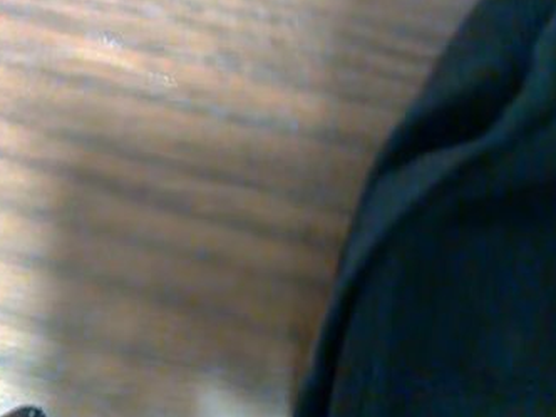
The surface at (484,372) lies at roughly 11 cm from the camera.
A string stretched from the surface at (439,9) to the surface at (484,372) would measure 7 cm.
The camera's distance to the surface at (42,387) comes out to 11 cm.
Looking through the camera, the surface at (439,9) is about 11 cm away.
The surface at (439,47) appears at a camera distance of 11 cm.
